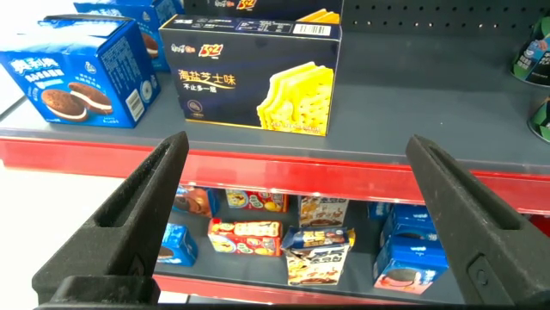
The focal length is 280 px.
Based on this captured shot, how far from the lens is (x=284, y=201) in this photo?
0.62 m

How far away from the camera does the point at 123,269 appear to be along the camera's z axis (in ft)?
0.23

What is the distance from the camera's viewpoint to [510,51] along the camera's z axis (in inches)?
14.92

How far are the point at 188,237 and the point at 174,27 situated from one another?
419mm

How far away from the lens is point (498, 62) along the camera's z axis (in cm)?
36.2

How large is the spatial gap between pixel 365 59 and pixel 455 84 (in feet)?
0.36

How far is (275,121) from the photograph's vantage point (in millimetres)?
272

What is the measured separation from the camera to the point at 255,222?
21.33 inches

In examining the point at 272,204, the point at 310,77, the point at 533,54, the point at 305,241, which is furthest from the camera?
the point at 272,204

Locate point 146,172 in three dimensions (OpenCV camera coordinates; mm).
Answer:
(-44, 4, 98)

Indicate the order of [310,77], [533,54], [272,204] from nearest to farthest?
[310,77]
[533,54]
[272,204]

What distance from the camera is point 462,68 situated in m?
0.35

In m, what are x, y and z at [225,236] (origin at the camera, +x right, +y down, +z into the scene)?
(-0.091, 0.142, 0.533)

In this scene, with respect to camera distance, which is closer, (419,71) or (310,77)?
(310,77)

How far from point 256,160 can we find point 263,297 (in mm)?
389

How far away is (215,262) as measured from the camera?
0.57m

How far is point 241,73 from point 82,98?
162 millimetres

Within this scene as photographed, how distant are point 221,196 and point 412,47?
475mm

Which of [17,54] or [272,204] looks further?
[272,204]

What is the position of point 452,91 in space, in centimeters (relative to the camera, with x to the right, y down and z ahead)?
(20.6, -7.9, 32.2)

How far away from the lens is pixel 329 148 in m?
0.27

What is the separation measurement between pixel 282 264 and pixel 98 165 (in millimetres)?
384

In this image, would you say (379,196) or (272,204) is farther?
(272,204)
